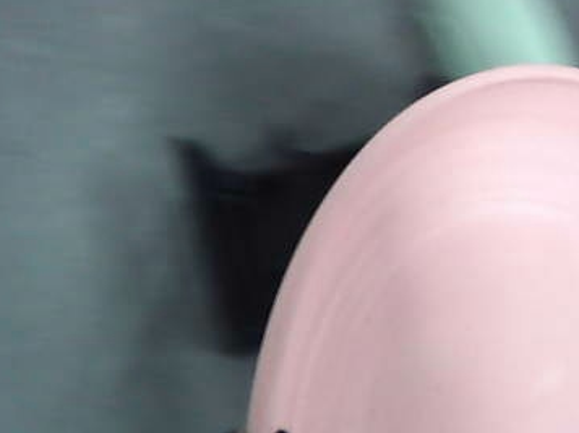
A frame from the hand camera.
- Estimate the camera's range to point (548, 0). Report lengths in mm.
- Approximately 559 mm.
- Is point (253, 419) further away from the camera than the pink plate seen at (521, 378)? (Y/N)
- N.
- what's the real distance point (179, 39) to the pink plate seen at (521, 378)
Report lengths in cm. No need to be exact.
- Approximately 46 cm.
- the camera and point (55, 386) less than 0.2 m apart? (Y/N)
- N.
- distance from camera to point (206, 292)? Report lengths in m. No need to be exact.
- Approximately 0.48 m.
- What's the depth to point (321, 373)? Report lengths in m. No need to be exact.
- Approximately 0.13 m.
